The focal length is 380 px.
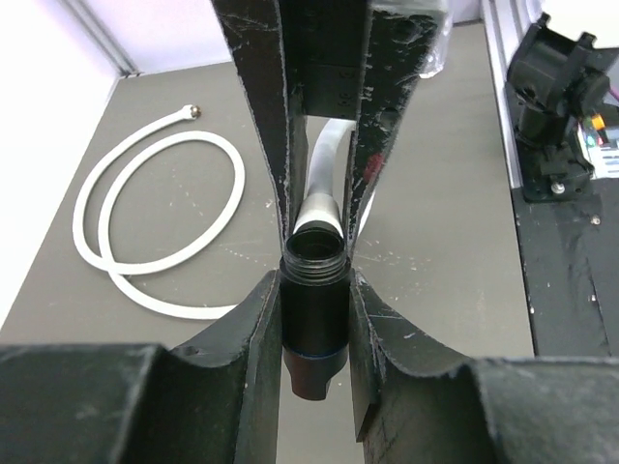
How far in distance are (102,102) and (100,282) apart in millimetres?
429

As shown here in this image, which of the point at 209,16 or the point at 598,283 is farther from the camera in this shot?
the point at 209,16

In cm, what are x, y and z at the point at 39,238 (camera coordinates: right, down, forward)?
(-46.0, 0.9, 62.4)

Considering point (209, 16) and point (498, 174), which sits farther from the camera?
point (209, 16)

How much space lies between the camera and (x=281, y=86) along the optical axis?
134 mm

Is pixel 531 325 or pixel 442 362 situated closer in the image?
pixel 442 362

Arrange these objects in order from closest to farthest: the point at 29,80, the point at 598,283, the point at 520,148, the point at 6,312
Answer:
the point at 598,283
the point at 520,148
the point at 6,312
the point at 29,80

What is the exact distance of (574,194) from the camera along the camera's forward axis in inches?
16.68

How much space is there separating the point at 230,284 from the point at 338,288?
0.391 m

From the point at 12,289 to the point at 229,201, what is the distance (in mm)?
377

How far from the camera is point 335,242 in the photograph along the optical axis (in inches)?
4.93

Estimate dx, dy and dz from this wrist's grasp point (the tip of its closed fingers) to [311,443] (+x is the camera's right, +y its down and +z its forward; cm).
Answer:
(-0.4, 19.5, 23.1)

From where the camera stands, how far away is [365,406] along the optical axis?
0.086 meters

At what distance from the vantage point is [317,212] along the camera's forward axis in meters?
0.164

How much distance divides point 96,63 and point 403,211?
70.3cm

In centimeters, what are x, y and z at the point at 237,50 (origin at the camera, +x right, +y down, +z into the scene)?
(-2.6, -6.1, 12.5)

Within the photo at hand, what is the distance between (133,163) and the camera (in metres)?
0.636

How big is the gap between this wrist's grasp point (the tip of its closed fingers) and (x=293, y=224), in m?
0.033

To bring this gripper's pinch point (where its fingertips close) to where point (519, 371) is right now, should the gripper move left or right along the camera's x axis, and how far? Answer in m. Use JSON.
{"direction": "right", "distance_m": 0.017}

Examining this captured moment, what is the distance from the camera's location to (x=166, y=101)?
70.6 centimetres

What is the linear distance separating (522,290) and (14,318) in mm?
684

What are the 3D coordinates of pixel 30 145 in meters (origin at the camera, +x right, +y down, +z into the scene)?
(-0.479, -0.147, 0.630)

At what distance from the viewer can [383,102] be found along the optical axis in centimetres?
13.3

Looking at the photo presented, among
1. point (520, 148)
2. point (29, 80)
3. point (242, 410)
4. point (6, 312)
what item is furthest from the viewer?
point (29, 80)

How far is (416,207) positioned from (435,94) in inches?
7.71

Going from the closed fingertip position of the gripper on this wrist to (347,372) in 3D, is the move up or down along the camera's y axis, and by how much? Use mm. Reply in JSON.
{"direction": "down", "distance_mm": 131}

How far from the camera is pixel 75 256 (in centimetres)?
57.8
